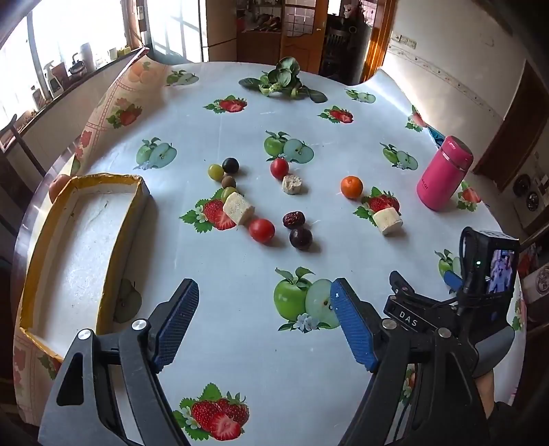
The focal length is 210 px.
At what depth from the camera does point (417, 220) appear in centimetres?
28.9

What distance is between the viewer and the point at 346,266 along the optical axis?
0.250 m

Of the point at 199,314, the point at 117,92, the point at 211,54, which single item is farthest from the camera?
the point at 211,54

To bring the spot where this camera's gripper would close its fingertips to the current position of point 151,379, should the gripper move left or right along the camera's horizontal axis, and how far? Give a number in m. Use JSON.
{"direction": "left", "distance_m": 0.035}

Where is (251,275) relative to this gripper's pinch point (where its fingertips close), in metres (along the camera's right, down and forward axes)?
(-0.015, 0.025, 0.116)

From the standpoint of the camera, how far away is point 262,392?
168 millimetres

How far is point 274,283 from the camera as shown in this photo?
0.240 meters

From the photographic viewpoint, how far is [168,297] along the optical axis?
0.741 ft

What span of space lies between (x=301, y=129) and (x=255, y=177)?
0.527 ft

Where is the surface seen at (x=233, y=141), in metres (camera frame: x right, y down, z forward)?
(-0.058, -0.154, 0.369)

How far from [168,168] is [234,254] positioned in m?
0.207

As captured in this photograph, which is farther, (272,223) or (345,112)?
(345,112)

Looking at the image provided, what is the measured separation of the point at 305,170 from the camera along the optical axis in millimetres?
349

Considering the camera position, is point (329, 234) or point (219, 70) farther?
point (219, 70)

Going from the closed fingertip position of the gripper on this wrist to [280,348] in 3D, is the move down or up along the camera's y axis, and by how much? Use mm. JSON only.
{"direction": "down", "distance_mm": 96}

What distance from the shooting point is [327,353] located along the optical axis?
0.624 ft

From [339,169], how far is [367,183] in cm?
5.6

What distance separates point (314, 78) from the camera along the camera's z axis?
1.639ft

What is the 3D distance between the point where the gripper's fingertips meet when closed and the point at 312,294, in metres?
0.123

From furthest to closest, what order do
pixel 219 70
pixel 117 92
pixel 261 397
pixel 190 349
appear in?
pixel 219 70 → pixel 117 92 → pixel 190 349 → pixel 261 397

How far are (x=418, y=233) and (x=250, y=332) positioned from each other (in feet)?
0.948

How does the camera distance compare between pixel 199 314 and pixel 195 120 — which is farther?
pixel 195 120

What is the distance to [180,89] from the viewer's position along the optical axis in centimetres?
42.1

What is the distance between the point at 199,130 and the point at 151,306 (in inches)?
12.80

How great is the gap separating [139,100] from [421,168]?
0.693 m

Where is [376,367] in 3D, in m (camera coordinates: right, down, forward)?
(0.040, 0.051, 0.055)

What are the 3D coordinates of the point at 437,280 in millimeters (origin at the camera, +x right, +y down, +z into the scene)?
(256, 81, 227)
